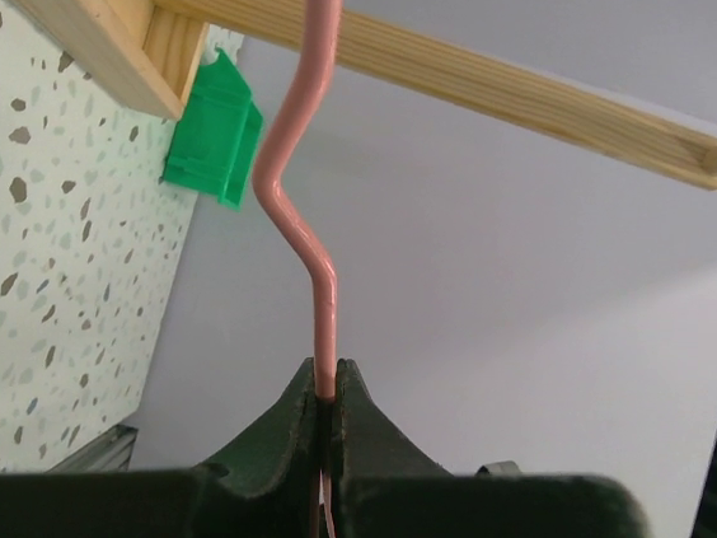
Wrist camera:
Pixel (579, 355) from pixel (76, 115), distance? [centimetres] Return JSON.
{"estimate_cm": 76.4}
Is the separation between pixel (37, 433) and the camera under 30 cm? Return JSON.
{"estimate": false}
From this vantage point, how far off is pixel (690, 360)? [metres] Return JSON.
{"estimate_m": 0.815}
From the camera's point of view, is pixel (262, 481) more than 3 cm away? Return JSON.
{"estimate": true}
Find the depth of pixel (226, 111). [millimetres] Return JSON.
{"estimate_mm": 604}
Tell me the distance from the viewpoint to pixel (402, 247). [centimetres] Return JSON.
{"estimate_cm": 80.4}
